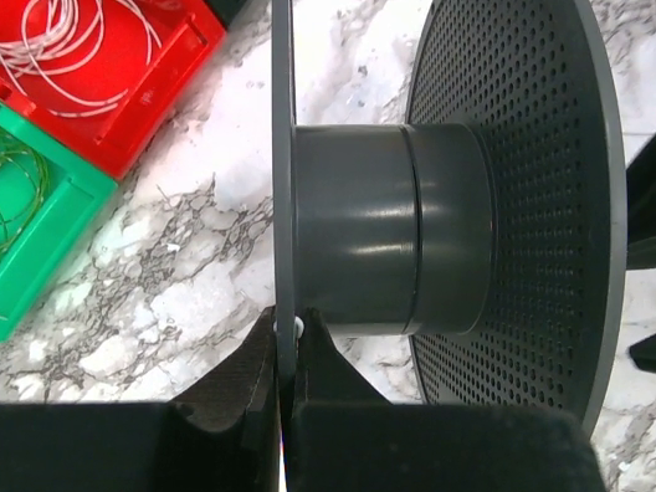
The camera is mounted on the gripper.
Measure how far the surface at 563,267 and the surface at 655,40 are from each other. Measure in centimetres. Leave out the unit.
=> 36.9
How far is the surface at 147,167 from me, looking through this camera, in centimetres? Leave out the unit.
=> 33.5
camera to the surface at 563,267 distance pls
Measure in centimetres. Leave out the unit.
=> 12.1
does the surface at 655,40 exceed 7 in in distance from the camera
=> yep
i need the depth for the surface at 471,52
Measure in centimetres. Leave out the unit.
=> 17.5
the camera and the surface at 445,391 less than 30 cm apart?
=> yep
